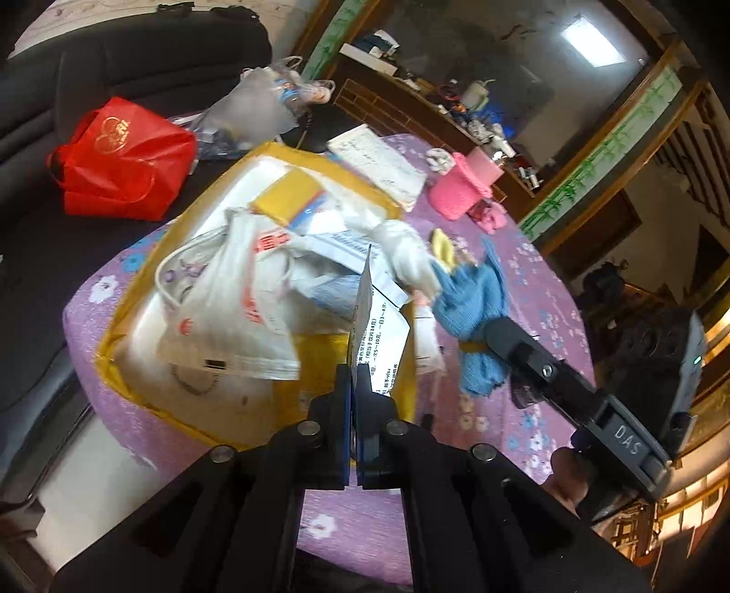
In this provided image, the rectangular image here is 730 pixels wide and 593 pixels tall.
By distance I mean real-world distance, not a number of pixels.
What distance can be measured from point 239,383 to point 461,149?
1252mm

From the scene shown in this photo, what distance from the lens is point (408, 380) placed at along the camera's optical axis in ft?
0.601

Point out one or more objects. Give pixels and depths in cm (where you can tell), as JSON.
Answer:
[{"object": "black sofa", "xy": [46, 256]}, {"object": "red bag", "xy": [119, 169]}, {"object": "flat white printed packet", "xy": [367, 319], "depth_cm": 12.4}, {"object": "yellow box", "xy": [137, 392]}]

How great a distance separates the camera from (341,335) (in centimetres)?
20.6

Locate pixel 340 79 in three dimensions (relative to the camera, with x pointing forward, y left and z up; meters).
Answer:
(1.046, 0.055, 1.056)

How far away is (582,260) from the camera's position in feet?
9.564

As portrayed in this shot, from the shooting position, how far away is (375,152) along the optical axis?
46.0 centimetres

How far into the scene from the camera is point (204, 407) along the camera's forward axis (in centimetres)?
14.1

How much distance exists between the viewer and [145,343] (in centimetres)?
13.5

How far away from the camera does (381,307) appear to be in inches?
4.97

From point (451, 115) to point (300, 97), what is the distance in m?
0.652

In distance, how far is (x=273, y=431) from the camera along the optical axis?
0.510ft

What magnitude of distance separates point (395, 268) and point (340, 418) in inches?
5.99

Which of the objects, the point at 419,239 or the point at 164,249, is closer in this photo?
the point at 164,249

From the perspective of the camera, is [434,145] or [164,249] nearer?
[164,249]

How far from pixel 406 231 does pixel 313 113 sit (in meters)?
1.089

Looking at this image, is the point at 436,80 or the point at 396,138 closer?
the point at 396,138

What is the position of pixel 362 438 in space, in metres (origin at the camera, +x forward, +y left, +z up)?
(0.079, -0.003, -0.042)
